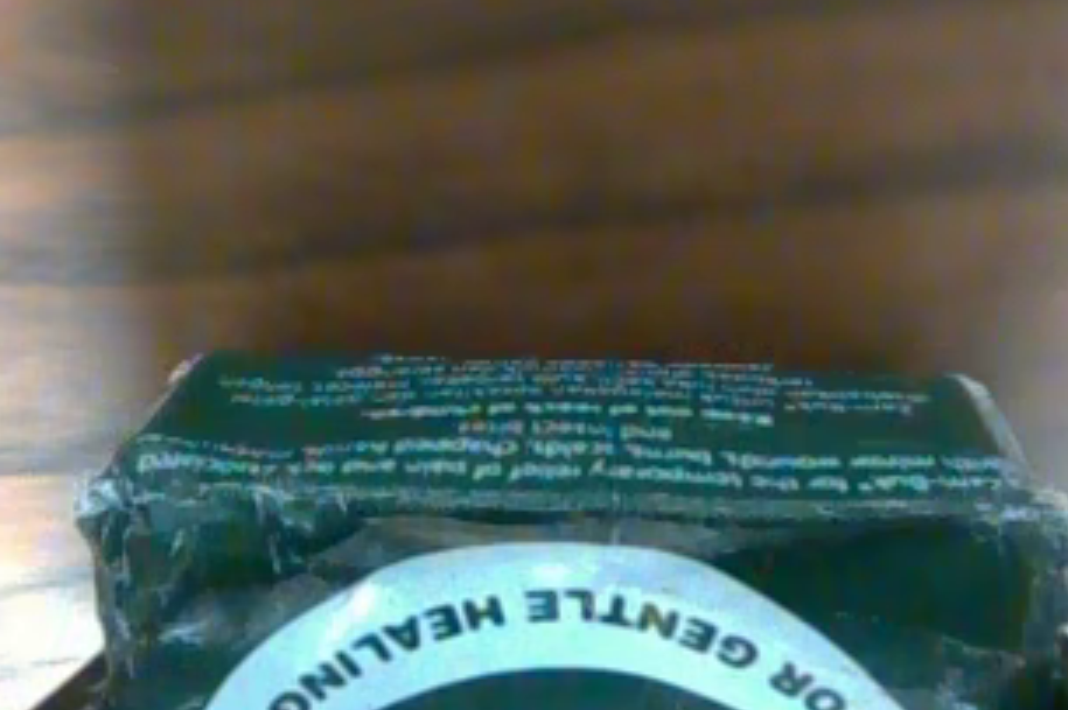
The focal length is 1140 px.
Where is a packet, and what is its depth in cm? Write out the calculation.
Location: (586, 631)
Edge pixels: (111, 639), (1053, 655)
Size in the image = √((1053 - 111)² + (655 - 639)²) = 942 px
True size ≈ 6.0 cm
Distance from the camera = focal length · true size / size in the image = 1140 · 6.0 / 942 = 7.3 cm
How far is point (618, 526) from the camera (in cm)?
6.8
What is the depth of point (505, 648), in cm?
6.9
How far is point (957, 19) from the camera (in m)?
0.090
